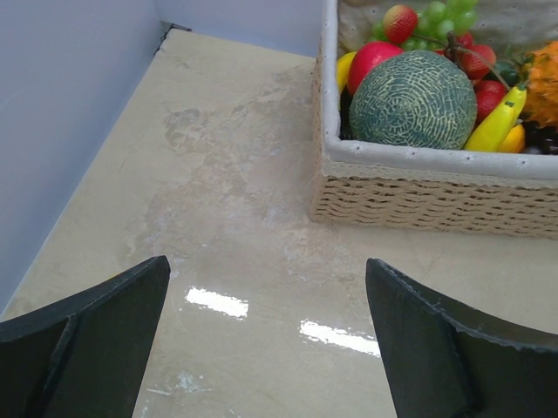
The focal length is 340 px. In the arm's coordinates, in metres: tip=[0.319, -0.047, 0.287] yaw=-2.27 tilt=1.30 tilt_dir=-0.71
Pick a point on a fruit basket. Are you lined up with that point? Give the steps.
Fruit basket: at (369, 183)
Where the gripper would land if lowered straight down: (269, 338)
Gap right in the image ≈ 0.102 m
Gap up in the image ≈ 0.138 m
Image right, in the arm's axes = (cos(yaw), sin(yaw)) = (cos(-2.27), sin(-2.27)) = (-0.644, -0.765)
Image up, in the arm's axes = (-sin(yaw), cos(yaw)) = (0.765, -0.644)
Move = gap right × image right + gap up × image up = 0.102 × (-0.644, -0.765) + 0.138 × (0.765, -0.644) = (0.040, -0.167) m
Goal = tip + move = (0.319, -0.047) + (0.040, -0.167) = (0.359, -0.214) m
Distance to move = √(0.040² + (-0.167)²) = 0.172 m
Lined up (within 0.02 m)? 0.172 ≥ 0.02, so no
